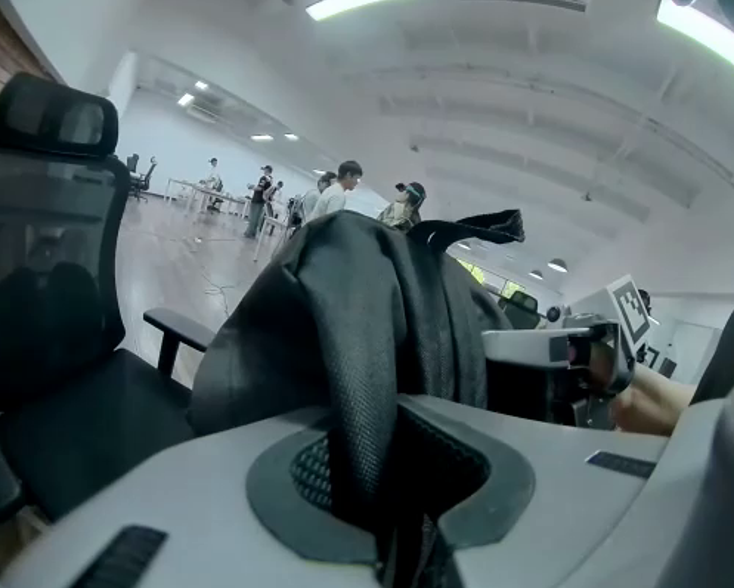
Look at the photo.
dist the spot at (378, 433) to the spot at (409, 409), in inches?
0.6 inches.
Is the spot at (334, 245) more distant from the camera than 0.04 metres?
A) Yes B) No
A
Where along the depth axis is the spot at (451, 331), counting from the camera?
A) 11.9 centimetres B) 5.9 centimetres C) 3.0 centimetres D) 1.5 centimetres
A
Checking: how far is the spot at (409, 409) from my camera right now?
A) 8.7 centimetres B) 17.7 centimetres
A
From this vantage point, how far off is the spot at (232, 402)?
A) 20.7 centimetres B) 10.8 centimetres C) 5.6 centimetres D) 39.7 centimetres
B
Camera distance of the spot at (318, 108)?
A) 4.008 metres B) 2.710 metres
B
